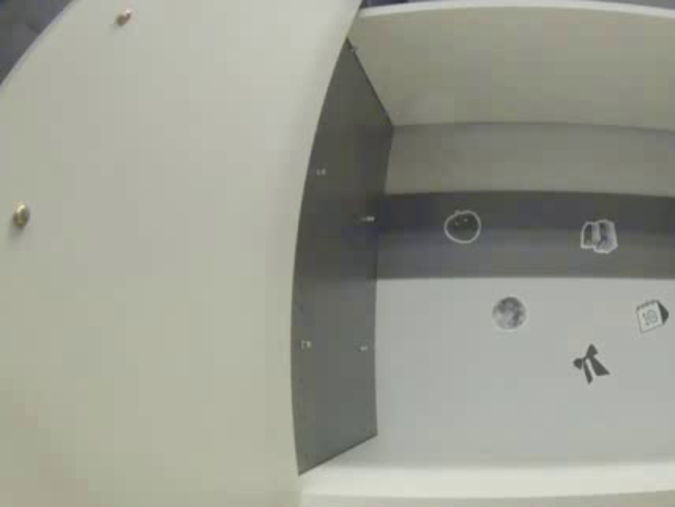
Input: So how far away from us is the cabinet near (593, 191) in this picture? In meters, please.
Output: 0.594 meters
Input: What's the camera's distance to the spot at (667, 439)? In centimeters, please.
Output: 45.9 centimeters
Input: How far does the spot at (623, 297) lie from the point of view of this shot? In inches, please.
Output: 21.4 inches
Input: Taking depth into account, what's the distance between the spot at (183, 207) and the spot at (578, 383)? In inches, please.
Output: 19.9 inches
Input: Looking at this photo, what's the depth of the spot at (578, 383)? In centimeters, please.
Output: 53.6 centimeters
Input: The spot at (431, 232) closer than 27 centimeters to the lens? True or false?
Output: False
